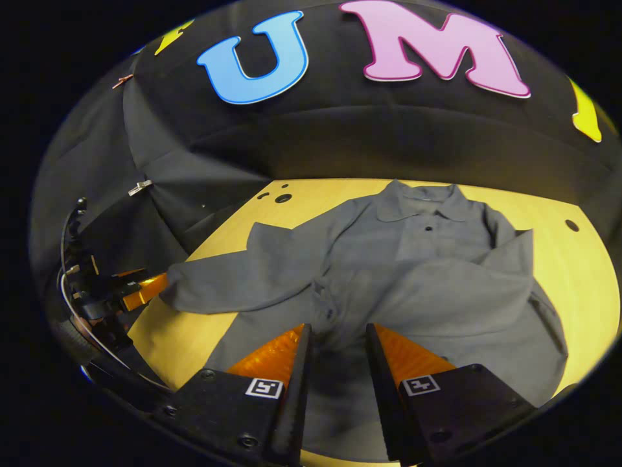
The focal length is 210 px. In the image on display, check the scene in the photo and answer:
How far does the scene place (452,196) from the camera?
0.397 m

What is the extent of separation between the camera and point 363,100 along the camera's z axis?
0.352 m

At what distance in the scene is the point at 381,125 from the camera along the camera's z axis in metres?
0.395

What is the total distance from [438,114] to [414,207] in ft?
0.822

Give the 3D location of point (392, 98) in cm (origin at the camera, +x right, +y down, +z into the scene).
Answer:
(15.9, -32.2, 32.1)

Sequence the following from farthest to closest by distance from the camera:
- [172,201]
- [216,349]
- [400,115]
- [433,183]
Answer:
[172,201] > [433,183] > [400,115] > [216,349]

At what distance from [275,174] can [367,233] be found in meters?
0.423

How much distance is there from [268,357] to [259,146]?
24.37 inches

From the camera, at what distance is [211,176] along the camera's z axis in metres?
0.681

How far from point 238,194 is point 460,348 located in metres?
0.807

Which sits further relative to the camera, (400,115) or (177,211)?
(177,211)

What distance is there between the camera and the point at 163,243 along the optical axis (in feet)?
2.448

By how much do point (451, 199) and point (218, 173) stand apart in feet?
2.418

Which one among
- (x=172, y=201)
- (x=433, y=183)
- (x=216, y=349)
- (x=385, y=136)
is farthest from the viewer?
(x=172, y=201)

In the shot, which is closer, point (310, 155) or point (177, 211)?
point (310, 155)

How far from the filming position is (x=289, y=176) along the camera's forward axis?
66.1 centimetres

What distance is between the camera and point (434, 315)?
0.707ft

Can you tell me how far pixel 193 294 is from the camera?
0.348m

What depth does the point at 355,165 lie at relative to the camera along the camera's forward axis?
543mm

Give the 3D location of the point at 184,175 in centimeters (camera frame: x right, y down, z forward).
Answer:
(-47.6, -24.5, 64.8)

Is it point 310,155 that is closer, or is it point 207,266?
point 207,266

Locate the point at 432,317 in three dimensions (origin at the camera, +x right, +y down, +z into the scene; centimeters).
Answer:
(15.4, 12.3, 21.4)

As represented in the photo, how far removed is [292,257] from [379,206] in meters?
0.238
